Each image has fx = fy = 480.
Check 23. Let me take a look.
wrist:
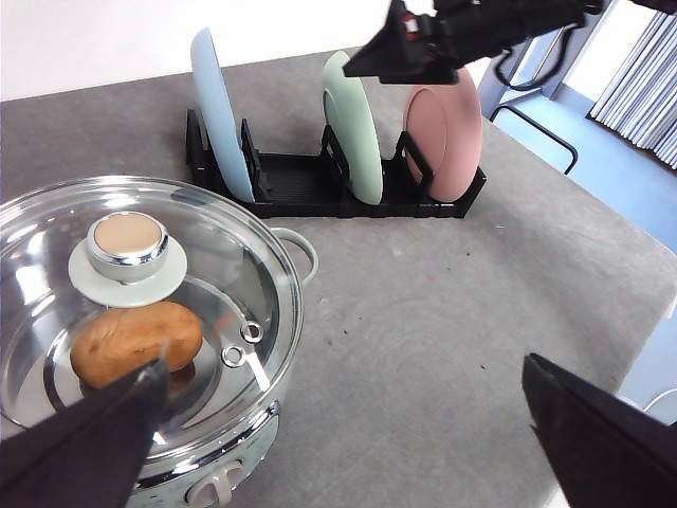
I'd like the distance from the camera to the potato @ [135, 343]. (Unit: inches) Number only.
14.1
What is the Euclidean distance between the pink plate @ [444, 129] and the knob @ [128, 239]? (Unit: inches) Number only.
17.2
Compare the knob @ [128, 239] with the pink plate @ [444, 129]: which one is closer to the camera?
knob
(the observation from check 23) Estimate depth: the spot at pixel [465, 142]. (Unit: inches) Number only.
23.7
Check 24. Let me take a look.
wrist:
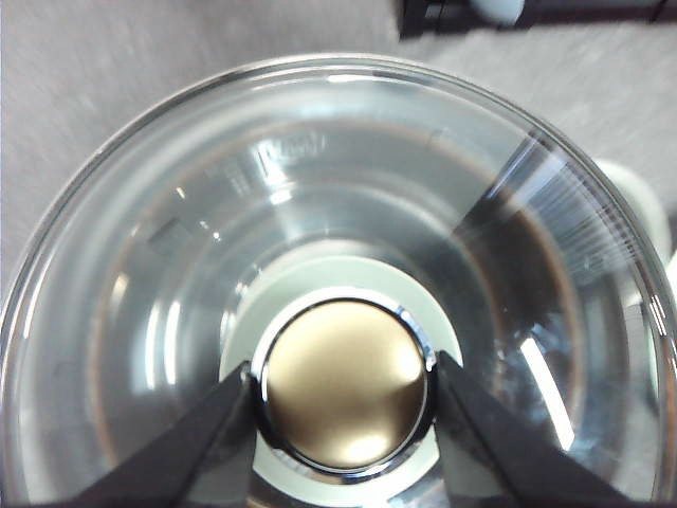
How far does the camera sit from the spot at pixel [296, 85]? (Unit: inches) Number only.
7.7
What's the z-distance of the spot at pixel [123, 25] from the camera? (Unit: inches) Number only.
13.7
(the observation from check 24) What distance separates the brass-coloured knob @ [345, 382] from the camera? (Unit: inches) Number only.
4.7
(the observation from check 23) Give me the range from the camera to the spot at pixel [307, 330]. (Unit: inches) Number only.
20.8
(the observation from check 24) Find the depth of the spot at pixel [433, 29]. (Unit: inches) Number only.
14.0
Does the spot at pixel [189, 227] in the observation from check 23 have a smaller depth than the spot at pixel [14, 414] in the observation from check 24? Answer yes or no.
No
